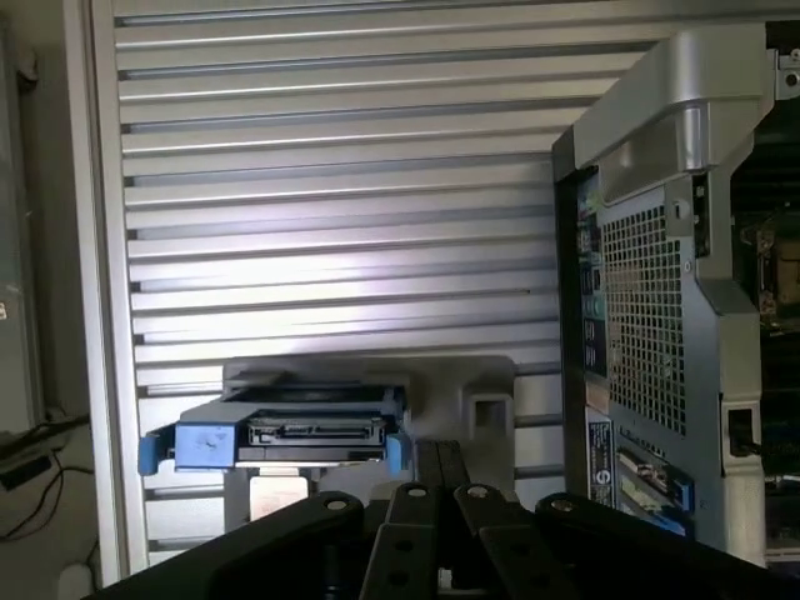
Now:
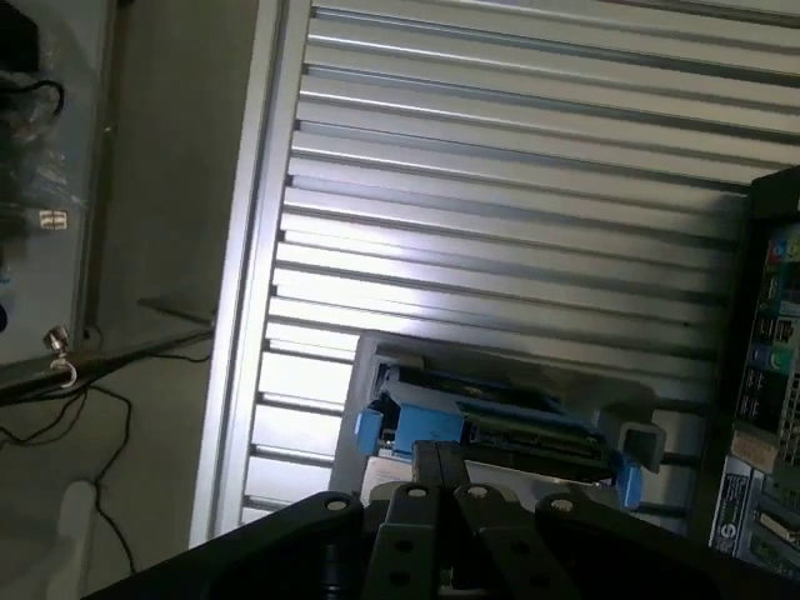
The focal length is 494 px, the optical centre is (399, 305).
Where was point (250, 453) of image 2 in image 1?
[146, 498]
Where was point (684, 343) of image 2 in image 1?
[531, 309]
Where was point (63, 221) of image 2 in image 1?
[3, 312]
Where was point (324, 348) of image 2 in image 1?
[195, 383]
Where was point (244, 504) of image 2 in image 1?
[150, 549]
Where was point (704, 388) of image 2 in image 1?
[557, 347]
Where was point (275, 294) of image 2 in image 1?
[142, 342]
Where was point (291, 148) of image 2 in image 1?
[128, 204]
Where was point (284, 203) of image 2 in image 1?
[129, 256]
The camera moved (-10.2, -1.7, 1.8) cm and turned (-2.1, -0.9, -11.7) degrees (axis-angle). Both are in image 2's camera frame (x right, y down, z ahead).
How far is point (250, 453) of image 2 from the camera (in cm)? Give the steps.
In image 1: (146, 498)
Lens distortion: small
With the camera's turn undone = (146, 498) rotated by (2.1, 0.9, 11.7) degrees = (127, 423)
Shift in x = 127 - 250 = -123 px
Pixels from centre = 127 - 399 = -272 px
Depth = (focal length * move right - pixels from centre * move ahead) / shift = (494 * (-10.2) - (-272) * 1.8) / (-123) = (-5038.8 - (-489.6)) / (-123) = -4549.2 / (-123) = 37.0 cm
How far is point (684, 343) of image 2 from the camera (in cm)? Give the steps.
In image 1: (531, 309)
Lens distortion: small
With the camera's turn undone = (531, 309) rotated by (2.1, 0.9, 11.7) degrees = (537, 319)
Shift in x = 537 - 684 = -147 px
Pixels from centre = 537 - 399 = 138 px
Depth = (focal length * move right - pixels from centre * move ahead) / shift = (494 * (-10.2) - 138 * 1.8) / (-147) = (-5038.8 - 248.4) / (-147) = -5287.2 / (-147) = 36.0 cm
